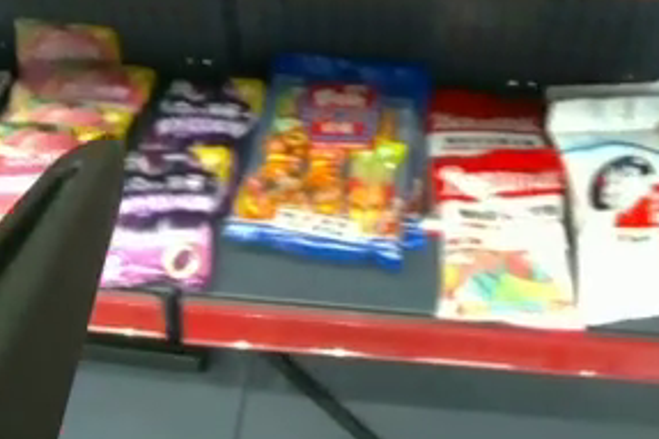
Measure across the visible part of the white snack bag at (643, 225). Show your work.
True size ≈ 20.9 cm
Edge pixels: (622, 98), (658, 315)
Size in pixels = sqrt((658 - 622)^2 + (315 - 98)^2) = 220 px
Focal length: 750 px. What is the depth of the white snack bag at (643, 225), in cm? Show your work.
Distance = focal length * true size / size in pixels = 750 * 20.9 / 220 = 71.2 cm
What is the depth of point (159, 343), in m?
1.04
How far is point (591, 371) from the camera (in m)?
0.67
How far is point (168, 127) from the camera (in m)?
0.76
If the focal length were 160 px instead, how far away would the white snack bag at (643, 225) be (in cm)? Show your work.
Distance = focal length * true size / size in pixels = 160 * 20.9 / 220 = 15.2 cm
